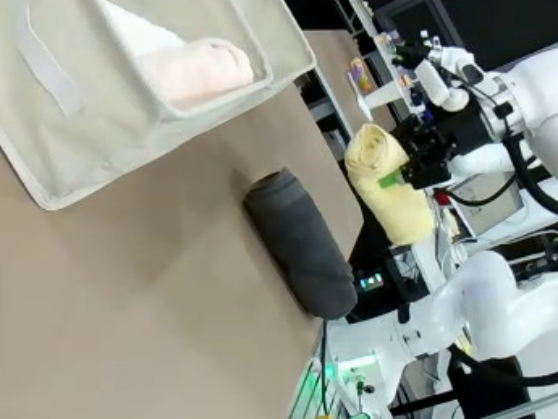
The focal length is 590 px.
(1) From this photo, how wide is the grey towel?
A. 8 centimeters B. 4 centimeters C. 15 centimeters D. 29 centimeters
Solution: A. 8 centimeters
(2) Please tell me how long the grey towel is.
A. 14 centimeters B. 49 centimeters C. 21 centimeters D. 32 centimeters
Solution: C. 21 centimeters
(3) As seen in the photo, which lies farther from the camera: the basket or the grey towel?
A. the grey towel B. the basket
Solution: A. the grey towel
